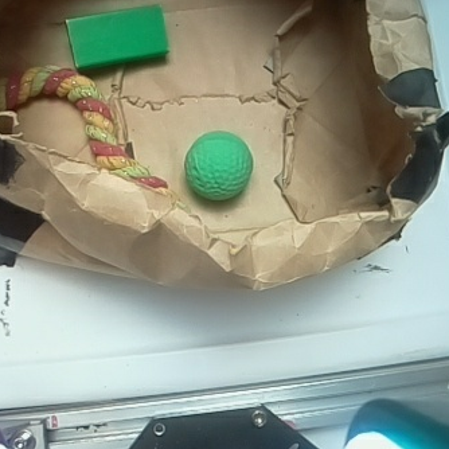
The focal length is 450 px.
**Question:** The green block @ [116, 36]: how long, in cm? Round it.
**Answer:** 6 centimeters, roughly.

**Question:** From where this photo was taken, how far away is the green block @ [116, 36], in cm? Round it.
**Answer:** That's 28 centimeters.

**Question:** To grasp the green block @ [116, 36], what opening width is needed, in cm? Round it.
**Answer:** About 4 centimeters across.

